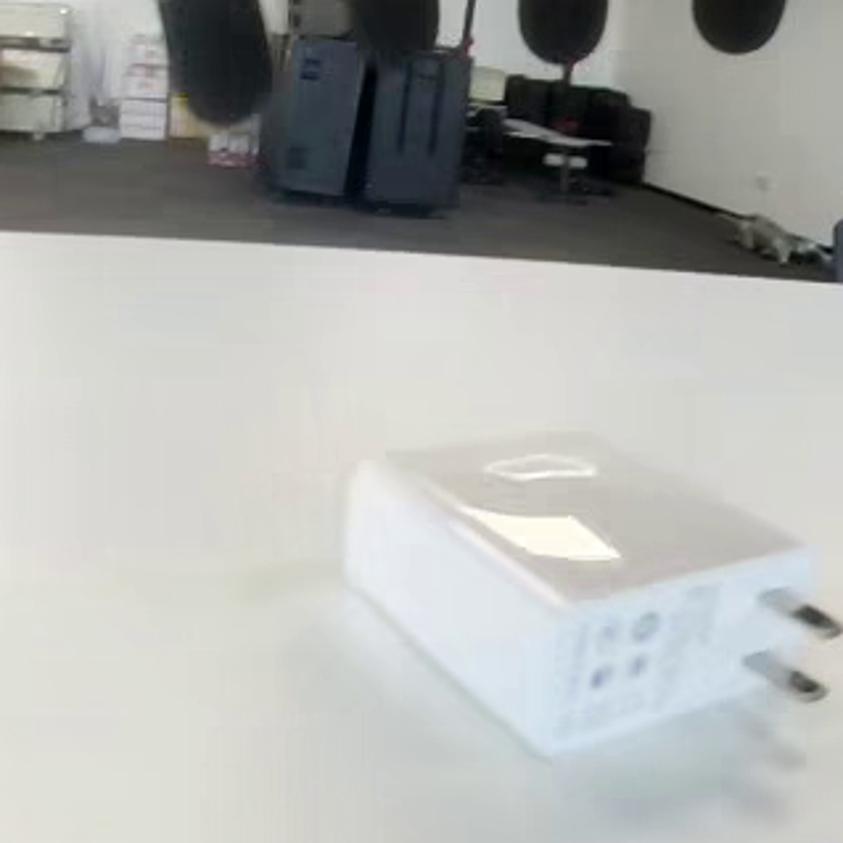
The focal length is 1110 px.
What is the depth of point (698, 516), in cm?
19.5
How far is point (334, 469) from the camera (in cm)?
26.3
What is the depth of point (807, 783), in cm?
16.5
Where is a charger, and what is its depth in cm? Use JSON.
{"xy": [566, 593], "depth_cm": 16.0}
